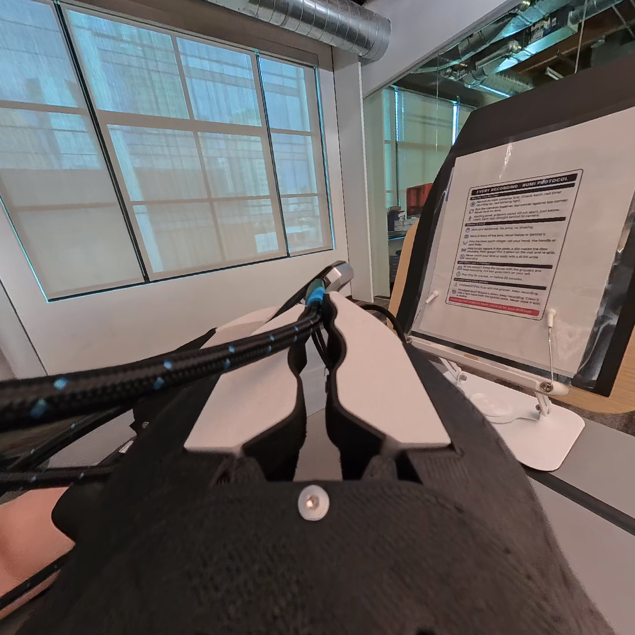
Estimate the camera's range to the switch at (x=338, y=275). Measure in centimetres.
19.2cm
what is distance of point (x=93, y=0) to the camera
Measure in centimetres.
195.8cm
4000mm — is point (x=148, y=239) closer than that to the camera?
yes
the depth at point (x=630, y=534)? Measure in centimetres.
28.3cm
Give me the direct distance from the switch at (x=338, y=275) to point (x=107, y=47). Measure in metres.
3.281m
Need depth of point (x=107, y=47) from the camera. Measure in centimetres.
209.5cm
